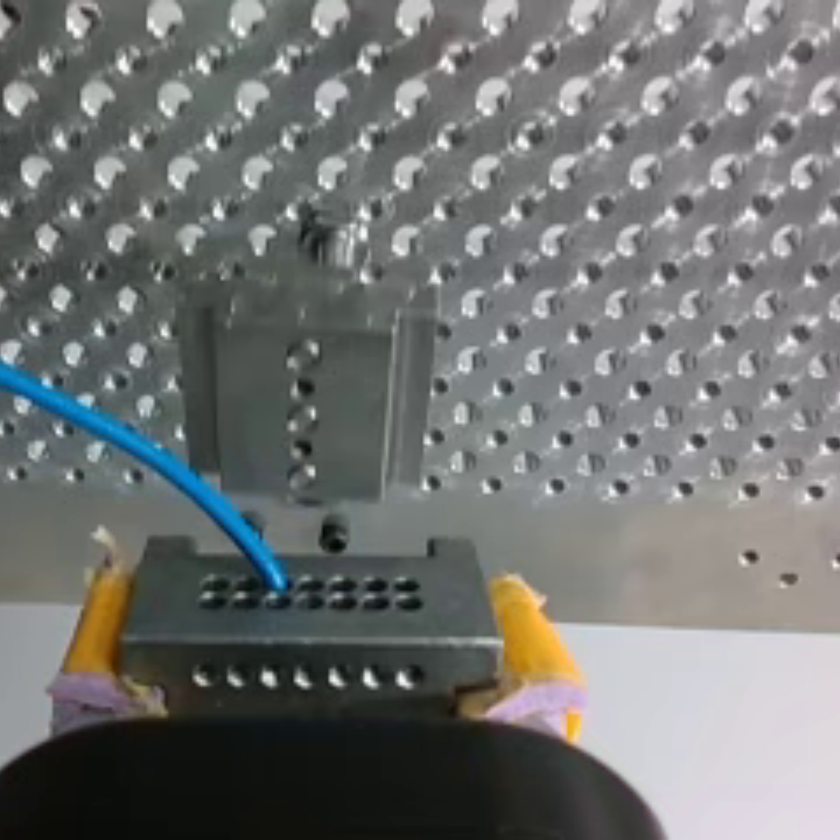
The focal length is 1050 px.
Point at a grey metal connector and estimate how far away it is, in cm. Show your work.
Pixel: (306, 614)
Endpoints: (124, 624), (498, 628)
Apparent size = √((498 - 124)² + (628 - 624)²) = 374 px
Physical size ≈ 4.4 cm
Depth = focal length · physical size / apparent size = 1050 · 4.4 / 374 = 12.4 cm
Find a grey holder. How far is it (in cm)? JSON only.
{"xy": [306, 411], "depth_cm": 18.6}
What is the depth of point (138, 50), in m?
0.262
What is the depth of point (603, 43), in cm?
25.2
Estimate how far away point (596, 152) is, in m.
0.269
